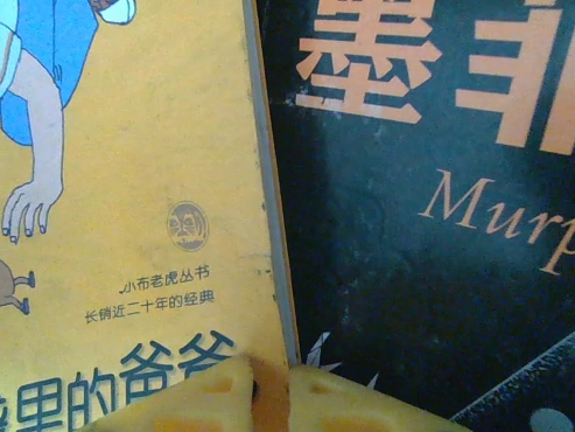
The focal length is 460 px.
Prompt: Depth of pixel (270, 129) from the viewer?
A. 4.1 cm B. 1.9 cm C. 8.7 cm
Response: C

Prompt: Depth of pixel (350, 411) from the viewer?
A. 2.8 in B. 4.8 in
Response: A

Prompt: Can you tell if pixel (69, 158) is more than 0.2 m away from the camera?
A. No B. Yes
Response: A

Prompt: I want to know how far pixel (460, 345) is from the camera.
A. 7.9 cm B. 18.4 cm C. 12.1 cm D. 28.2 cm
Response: A

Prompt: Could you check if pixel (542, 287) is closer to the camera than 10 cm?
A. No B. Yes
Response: B

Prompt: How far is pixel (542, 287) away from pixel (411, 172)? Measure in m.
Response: 0.027 m

